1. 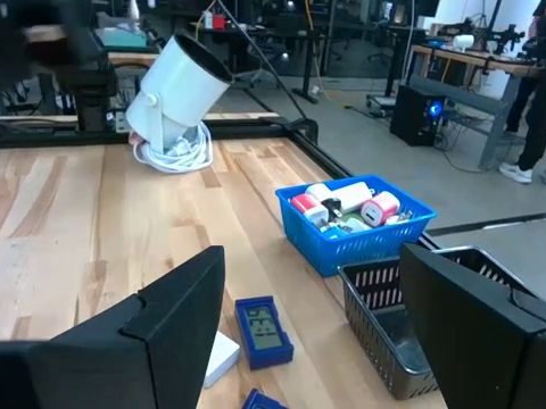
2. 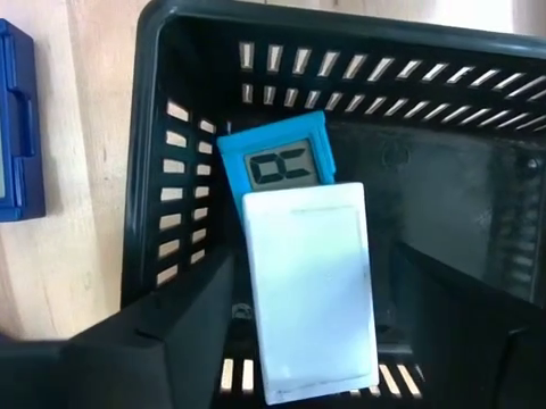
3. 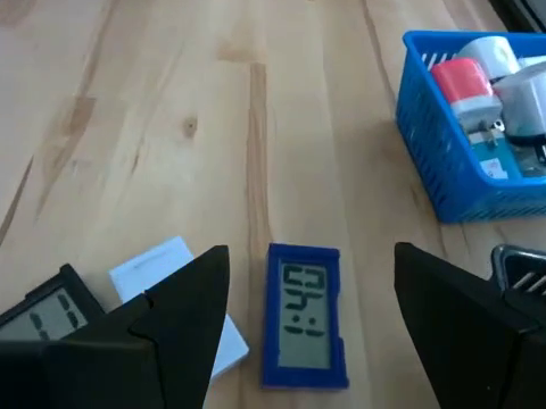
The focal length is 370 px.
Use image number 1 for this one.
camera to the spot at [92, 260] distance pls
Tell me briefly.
Estimated at 39.0 centimeters.
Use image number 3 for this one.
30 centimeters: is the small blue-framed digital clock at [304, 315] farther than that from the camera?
No
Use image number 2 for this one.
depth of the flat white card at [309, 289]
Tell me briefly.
The camera is 9.8 centimeters from the flat white card at [309, 289].
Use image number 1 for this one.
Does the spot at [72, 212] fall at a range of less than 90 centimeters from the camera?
Yes
